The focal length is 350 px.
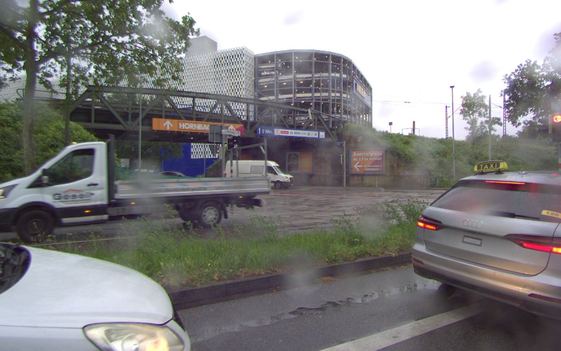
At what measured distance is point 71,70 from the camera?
1516 centimetres

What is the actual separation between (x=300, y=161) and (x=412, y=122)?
17428 millimetres

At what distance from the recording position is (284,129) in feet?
126

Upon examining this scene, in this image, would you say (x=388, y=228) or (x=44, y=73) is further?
(x=44, y=73)

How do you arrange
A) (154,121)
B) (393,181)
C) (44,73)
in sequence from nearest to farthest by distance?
(44,73), (154,121), (393,181)

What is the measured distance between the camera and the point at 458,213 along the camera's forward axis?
3.64 m

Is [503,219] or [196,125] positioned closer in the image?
[503,219]

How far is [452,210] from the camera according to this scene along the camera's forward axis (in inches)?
148

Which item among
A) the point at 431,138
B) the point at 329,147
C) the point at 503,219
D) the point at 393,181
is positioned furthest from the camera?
the point at 431,138

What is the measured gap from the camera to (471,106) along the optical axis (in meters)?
48.0

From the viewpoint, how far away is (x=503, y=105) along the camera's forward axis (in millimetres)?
60942

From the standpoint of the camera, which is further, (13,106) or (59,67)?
(13,106)

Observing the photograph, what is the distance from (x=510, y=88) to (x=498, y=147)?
918 centimetres

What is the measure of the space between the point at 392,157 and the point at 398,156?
30.2 inches

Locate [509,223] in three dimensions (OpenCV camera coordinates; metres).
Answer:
(2.06, 0.42, 3.26)

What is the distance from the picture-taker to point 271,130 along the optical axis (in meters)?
37.7

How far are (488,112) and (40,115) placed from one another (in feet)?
144

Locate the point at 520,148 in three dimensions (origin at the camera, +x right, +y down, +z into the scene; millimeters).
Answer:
(40151, -4442, 60007)

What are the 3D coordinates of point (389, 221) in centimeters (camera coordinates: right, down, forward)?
(248, 100, 818)

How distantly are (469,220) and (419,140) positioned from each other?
140ft

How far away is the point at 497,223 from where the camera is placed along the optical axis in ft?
11.0

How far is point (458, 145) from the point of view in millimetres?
50618

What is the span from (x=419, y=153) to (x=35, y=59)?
36.3 meters
